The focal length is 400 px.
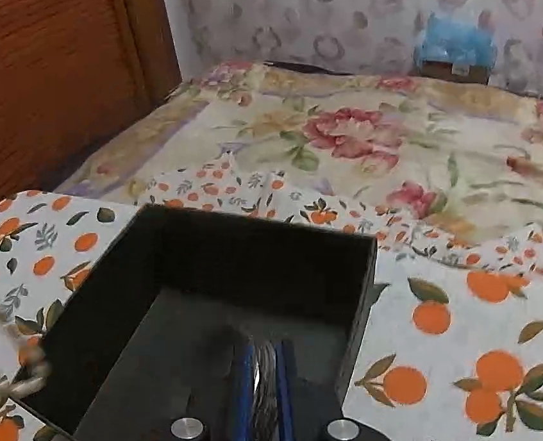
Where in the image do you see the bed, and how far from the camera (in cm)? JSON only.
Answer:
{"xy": [424, 156], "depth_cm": 84.7}

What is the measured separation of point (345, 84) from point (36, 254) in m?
1.115

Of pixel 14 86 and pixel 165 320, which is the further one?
pixel 14 86

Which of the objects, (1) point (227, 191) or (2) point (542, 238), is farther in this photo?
(1) point (227, 191)

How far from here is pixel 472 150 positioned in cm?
85.4

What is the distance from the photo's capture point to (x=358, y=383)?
0.585 feet

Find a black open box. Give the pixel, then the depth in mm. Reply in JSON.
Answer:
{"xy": [199, 284], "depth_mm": 226}

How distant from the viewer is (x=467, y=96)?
1.048 metres

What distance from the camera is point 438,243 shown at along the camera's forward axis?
1.964 feet

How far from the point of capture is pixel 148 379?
0.619ft

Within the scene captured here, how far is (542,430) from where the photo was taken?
13.8cm

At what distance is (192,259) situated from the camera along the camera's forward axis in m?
0.217

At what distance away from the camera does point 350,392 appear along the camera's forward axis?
17.5 centimetres

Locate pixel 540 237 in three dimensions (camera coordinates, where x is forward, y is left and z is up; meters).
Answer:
(0.573, -0.469, -0.019)

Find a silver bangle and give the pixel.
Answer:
[265,400]

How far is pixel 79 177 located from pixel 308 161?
1.708ft

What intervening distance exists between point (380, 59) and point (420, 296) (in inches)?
73.26

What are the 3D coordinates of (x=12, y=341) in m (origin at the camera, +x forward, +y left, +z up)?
(0.222, 0.180, -0.080)

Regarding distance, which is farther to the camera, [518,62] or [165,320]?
[518,62]

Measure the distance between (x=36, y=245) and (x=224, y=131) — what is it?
78.5cm
